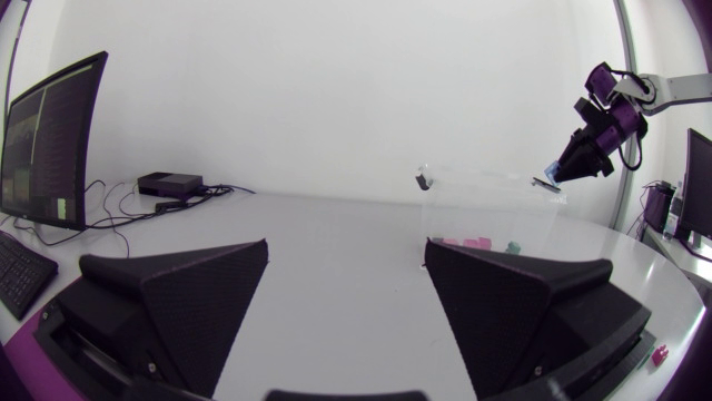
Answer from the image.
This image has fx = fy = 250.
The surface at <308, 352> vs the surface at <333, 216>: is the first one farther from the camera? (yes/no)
No.
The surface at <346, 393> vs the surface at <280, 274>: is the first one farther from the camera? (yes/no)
No.
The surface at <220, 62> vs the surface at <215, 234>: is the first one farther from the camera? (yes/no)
Yes.
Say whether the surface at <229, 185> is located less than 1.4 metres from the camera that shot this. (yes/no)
Yes.
